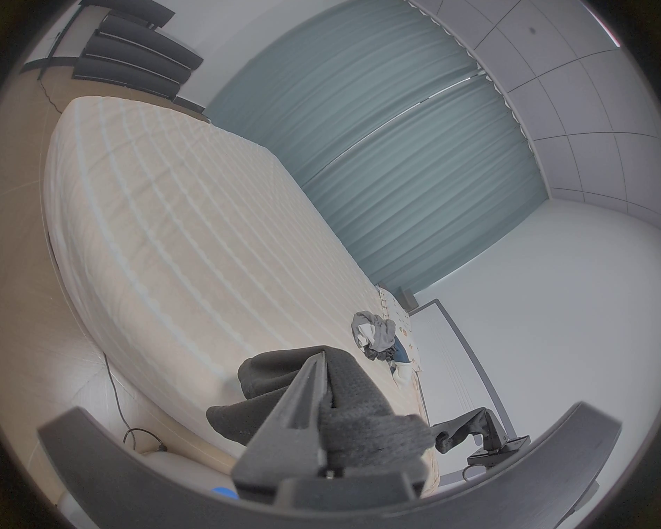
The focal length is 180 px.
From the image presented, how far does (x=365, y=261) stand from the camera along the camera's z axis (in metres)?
1.95

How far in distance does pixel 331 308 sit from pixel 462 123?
213.9 centimetres

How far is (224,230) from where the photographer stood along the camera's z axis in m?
0.43

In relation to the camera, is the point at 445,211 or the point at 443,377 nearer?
the point at 443,377

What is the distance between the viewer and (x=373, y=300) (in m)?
1.33

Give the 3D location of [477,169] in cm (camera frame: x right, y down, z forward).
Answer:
(151.2, -97.4, 141.3)

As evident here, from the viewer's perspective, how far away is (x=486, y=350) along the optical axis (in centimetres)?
90.8

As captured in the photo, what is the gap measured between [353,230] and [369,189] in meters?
0.44

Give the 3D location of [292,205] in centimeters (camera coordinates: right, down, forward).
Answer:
(-21.8, -34.1, 101.2)

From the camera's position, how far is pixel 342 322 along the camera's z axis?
71.7cm

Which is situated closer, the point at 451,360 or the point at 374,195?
the point at 451,360

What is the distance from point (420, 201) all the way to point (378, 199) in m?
0.43

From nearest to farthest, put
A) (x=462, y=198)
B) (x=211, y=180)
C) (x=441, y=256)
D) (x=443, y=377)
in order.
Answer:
(x=211, y=180) < (x=443, y=377) < (x=462, y=198) < (x=441, y=256)

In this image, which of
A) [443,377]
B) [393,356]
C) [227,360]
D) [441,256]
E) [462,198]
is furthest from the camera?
[441,256]

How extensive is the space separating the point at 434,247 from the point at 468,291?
585 millimetres

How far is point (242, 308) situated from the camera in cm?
35.7

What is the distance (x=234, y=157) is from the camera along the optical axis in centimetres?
69.5

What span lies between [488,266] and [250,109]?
2.98 meters

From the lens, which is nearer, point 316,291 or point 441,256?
point 316,291

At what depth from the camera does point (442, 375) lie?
38.69 inches

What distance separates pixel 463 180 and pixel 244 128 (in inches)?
93.37

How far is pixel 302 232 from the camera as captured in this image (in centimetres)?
90.2

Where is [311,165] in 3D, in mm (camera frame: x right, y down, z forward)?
(-182, -979, 1658)
